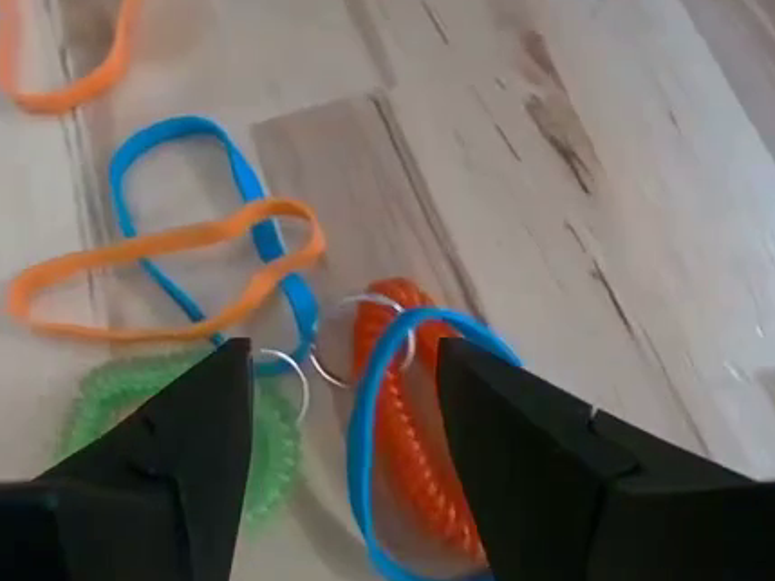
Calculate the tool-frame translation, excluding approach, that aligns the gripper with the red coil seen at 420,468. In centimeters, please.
right: 1.6 cm, down: 3.4 cm
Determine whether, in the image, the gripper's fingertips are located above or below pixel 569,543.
above
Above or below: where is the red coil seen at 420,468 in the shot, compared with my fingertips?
below
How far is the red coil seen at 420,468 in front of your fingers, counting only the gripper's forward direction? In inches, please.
0.4 in
